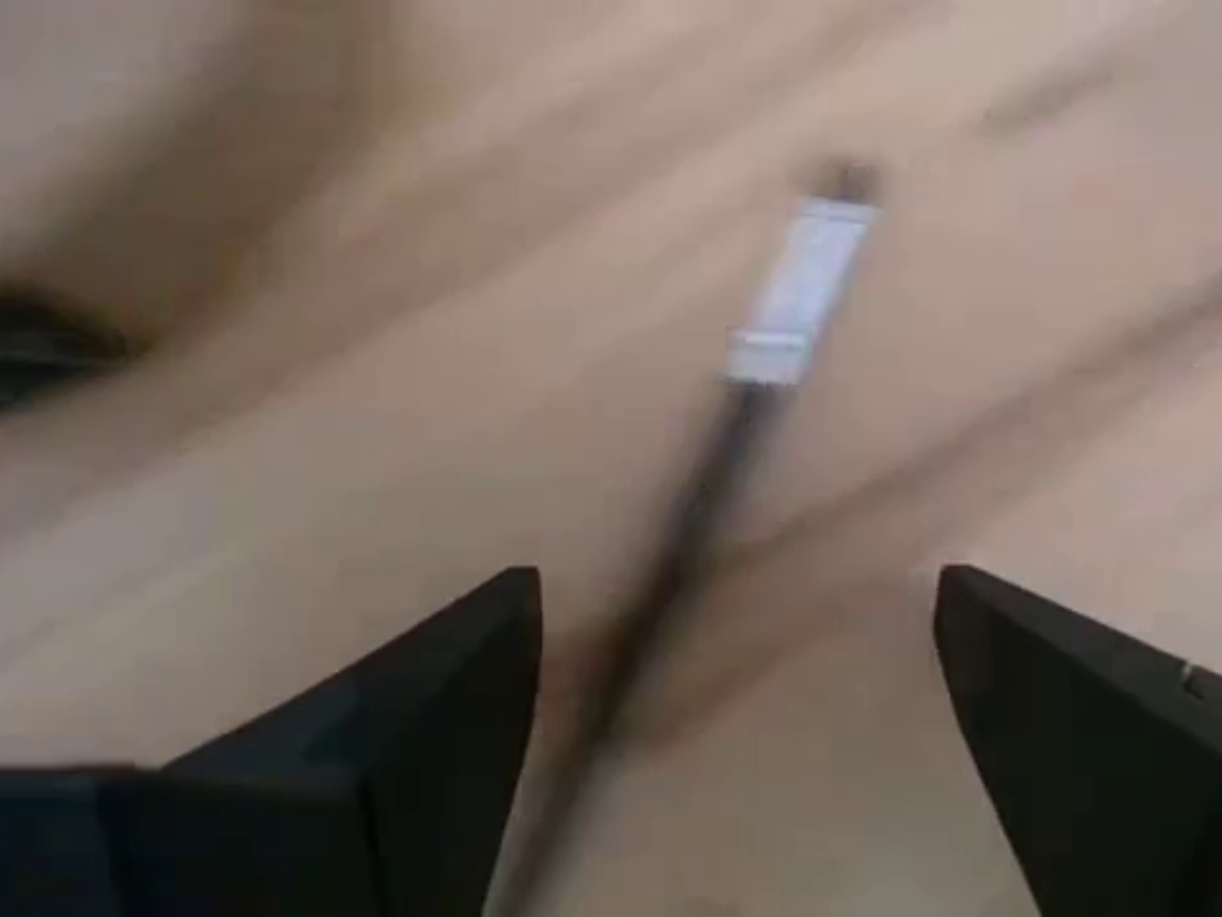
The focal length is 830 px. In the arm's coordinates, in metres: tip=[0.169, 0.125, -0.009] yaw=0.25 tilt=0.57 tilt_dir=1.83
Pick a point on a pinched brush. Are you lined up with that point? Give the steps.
Pinched brush: pixel (775, 342)
Spot straight below the gripper: (744, 611)
Error right in the image ≈ 0.006 m
Error up in the image ≈ 0.039 m
Image right, in the arm's axes = (cos(yaw), sin(yaw)) = (cos(0.25), sin(0.25)) = (0.969, 0.247)
Image up, in the arm's axes = (-sin(yaw), cos(yaw)) = (-0.247, 0.969)
Move = error right * image right + error up * image up = 0.006 * (0.969, 0.247) + 0.039 * (-0.247, 0.969) = (-0.004, 0.039) m
Target = tip + move = (0.169, 0.125) + (-0.004, 0.039) = (0.165, 0.164) m
Length of the move = sqrt((-0.004)^2 + 0.039^2) = 0.039 m
Lined up (within 0.02 m)? 0.039 >= 0.02, so no
